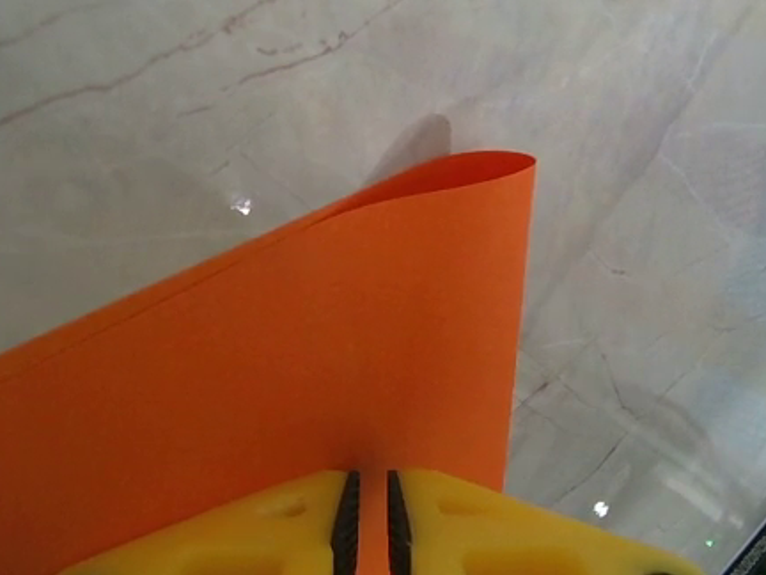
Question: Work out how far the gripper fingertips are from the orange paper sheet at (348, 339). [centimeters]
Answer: 3 centimeters

